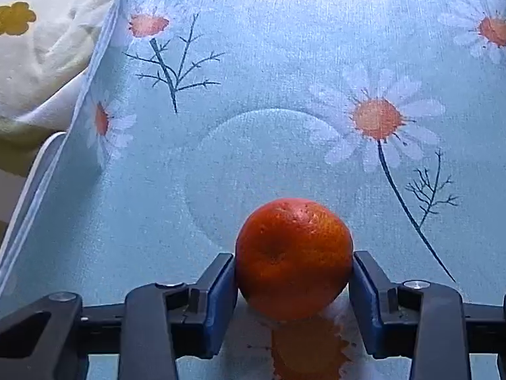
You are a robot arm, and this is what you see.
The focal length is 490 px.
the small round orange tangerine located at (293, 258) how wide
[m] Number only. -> 0.034
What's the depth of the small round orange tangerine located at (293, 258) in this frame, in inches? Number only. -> 5.3
